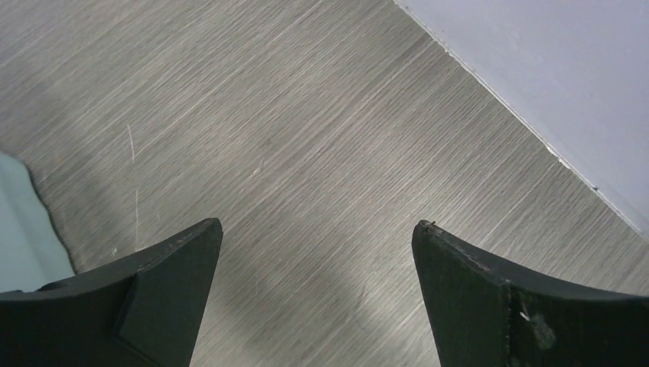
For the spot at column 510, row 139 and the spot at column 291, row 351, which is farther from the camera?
spot at column 510, row 139
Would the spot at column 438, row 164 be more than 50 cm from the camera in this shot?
No
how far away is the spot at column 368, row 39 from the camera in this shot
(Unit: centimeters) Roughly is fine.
27
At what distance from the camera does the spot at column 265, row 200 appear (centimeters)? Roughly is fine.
24
